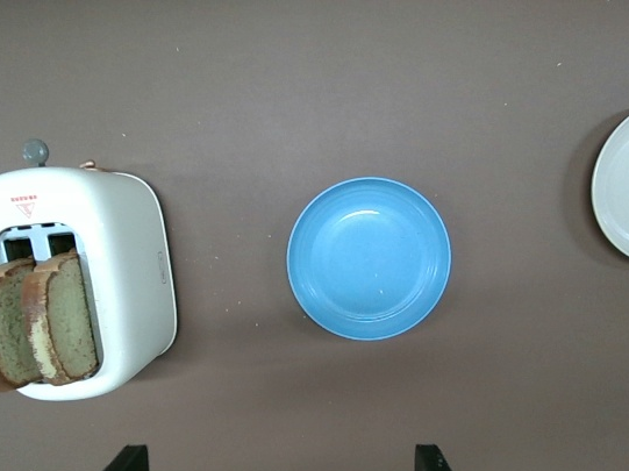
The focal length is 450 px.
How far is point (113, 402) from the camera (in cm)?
60.4
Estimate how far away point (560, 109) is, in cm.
53.9
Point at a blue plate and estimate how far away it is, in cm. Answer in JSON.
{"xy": [369, 256], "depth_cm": 56.3}
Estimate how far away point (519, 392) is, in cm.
59.5
